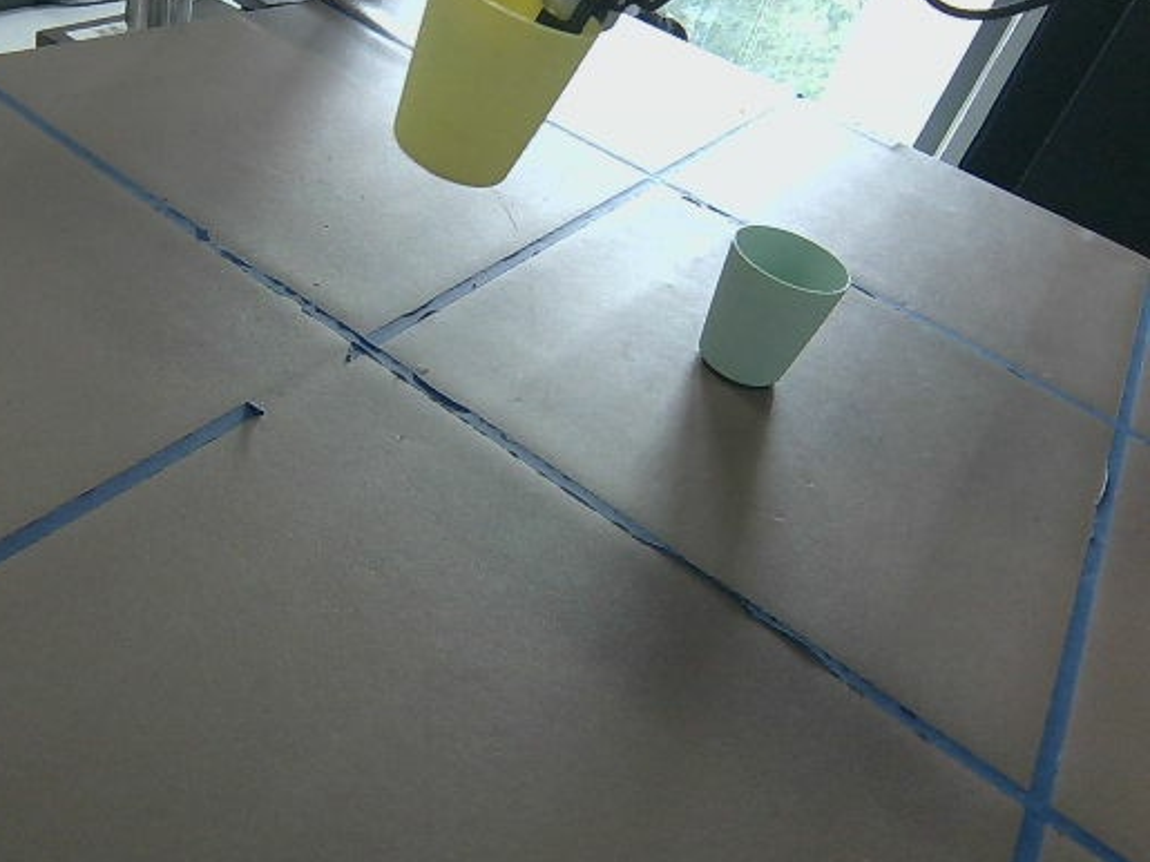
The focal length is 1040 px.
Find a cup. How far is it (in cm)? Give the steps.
Location: (780, 286)
Endpoints: (732, 380), (803, 238)
Span in the image = sqrt((803 - 732)**2 + (380 - 238)**2) = 159 px
Physical span ~ 10.3 cm
Depth = focal length * physical span / span in the image = 1040 * 10.3 / 159 = 67.4 cm
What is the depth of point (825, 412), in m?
0.666
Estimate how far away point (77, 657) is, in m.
0.398
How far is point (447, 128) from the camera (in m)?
0.567
